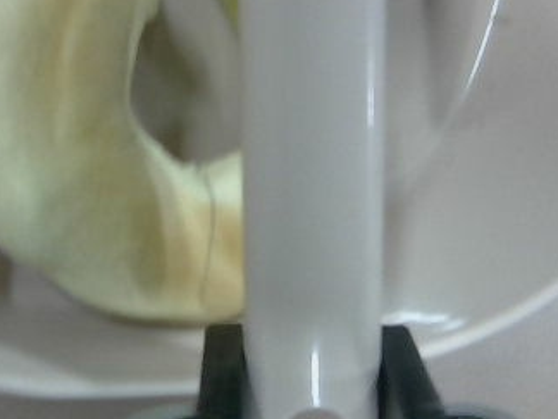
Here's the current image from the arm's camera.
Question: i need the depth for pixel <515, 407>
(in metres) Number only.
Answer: 0.315

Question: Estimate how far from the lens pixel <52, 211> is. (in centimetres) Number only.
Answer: 17.9

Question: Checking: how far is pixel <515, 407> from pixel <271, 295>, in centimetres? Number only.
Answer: 21.0

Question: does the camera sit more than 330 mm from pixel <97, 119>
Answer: no

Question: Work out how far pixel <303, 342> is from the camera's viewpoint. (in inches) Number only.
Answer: 5.4

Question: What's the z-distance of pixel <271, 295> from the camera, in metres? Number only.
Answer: 0.137

